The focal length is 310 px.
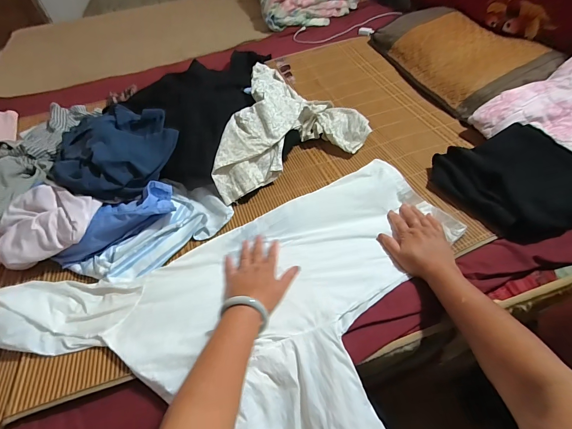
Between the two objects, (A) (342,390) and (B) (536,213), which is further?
(B) (536,213)

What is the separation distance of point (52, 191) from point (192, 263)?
33.2 centimetres

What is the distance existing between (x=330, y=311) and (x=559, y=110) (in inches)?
27.84

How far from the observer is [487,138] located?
0.75 meters

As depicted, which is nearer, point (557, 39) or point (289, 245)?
point (289, 245)

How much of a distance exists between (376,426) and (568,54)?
1039mm

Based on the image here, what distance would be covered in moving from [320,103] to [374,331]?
2.179ft

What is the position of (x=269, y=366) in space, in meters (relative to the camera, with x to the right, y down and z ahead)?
(-0.024, 0.223, 0.449)

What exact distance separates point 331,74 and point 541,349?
0.98 meters

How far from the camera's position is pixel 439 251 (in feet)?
1.77

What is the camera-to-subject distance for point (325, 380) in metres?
0.43

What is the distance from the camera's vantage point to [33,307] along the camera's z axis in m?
0.52

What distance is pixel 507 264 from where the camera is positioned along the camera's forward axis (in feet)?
1.74

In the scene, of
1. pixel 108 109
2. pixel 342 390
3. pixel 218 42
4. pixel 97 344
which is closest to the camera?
pixel 342 390

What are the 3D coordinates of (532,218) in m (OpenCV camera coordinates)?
(0.432, 0.008, 0.544)

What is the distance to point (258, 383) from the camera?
1.424ft

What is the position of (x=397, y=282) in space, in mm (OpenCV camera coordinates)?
(193, 119, 535)

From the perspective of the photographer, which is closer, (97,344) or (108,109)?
(97,344)

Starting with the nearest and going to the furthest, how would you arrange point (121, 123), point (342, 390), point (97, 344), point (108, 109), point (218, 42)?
point (342, 390) → point (97, 344) → point (121, 123) → point (108, 109) → point (218, 42)

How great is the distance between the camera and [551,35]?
889 mm

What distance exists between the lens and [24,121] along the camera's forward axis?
99.5 cm

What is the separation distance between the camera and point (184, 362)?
1.500ft

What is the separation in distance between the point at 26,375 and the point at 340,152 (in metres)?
0.76
